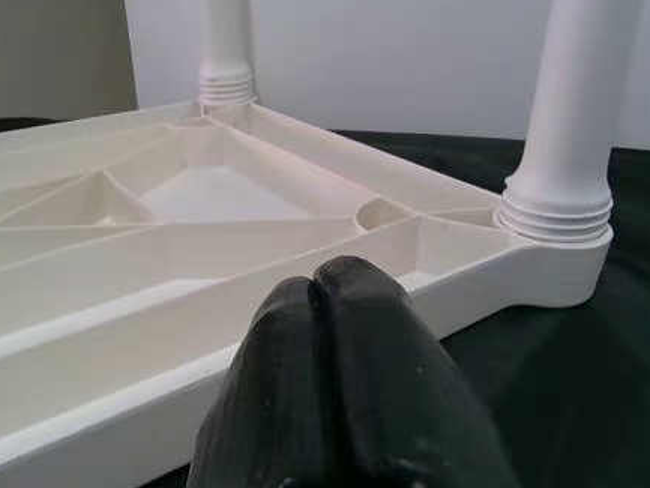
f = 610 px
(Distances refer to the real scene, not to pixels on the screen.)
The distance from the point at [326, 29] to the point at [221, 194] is 18.9 cm.
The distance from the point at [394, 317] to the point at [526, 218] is 20.5 cm.
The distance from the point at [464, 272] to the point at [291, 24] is 32.4 cm.
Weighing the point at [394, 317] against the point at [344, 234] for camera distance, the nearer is the point at [394, 317].
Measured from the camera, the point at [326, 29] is 49.2 cm away.
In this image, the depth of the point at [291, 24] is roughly 49.4 cm.
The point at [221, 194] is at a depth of 38.8 cm.
